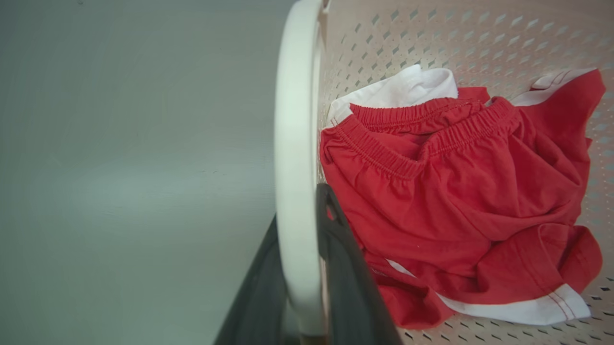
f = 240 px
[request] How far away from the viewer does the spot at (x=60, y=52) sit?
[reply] 34.2 cm
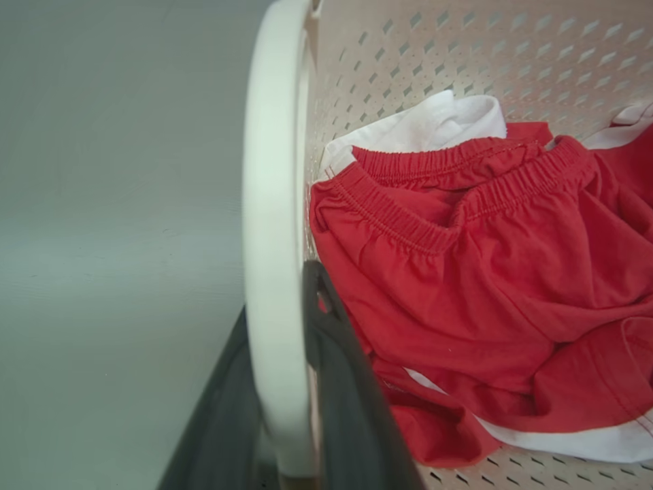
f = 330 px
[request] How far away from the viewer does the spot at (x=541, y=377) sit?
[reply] 18.3 cm
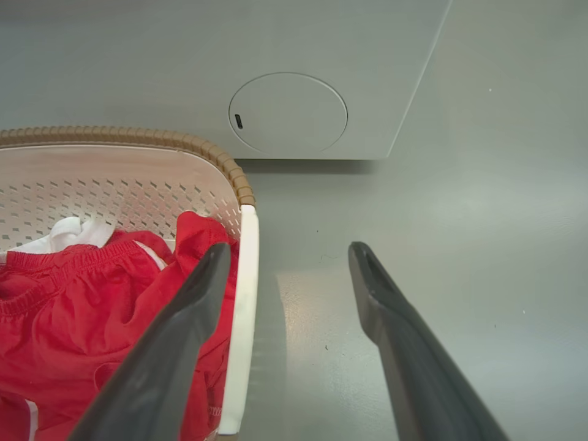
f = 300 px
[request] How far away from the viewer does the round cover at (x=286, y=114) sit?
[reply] 27.1 cm
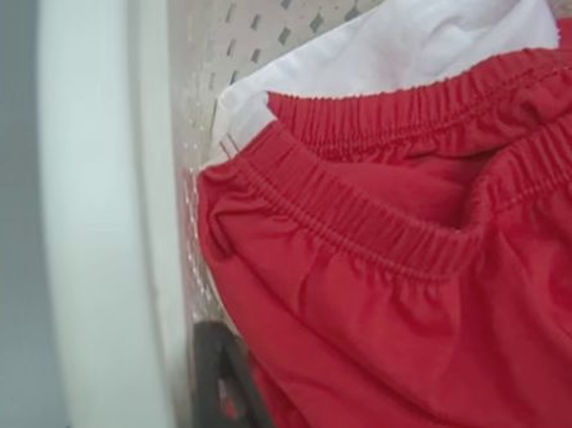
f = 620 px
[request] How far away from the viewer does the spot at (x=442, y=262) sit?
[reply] 16.9 cm
